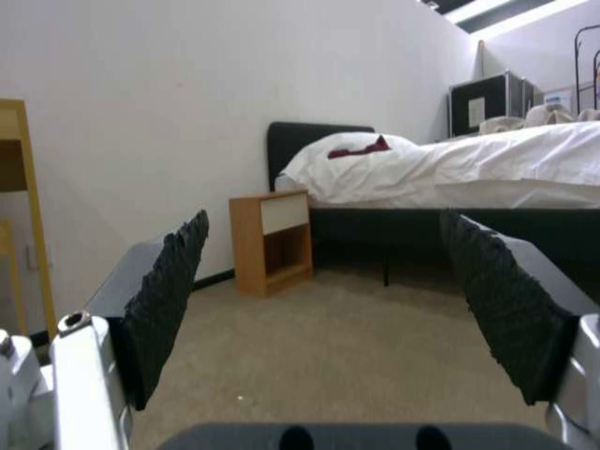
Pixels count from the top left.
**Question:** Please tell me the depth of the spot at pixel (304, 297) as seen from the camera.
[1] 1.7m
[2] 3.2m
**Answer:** 1

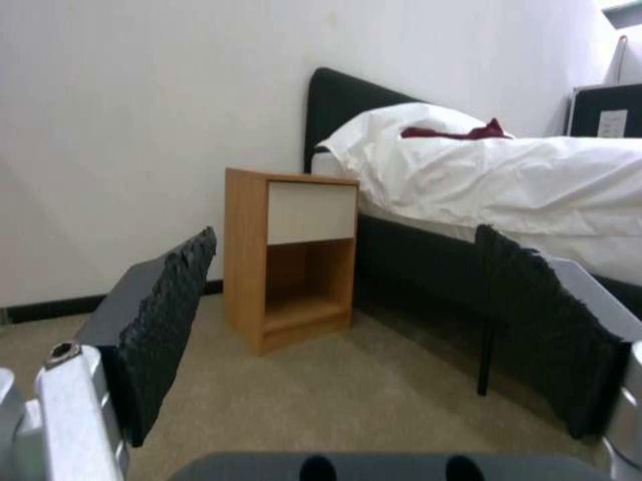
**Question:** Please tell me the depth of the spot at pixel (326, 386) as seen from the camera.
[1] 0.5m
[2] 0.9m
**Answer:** 2

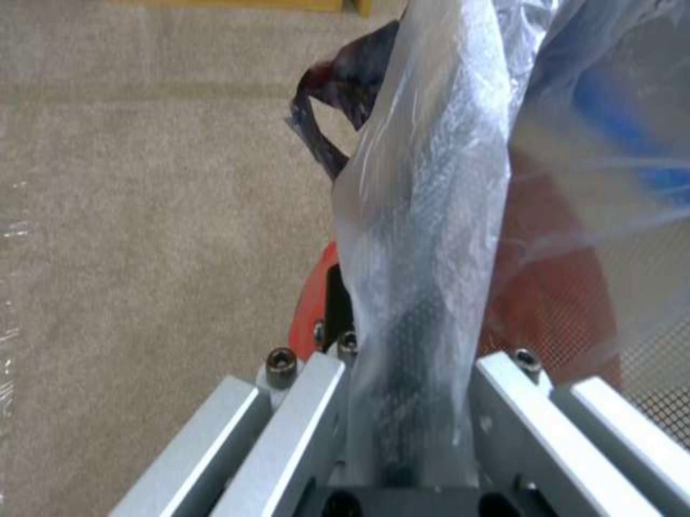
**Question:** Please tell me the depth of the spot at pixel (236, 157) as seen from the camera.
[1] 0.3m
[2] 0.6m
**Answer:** 2

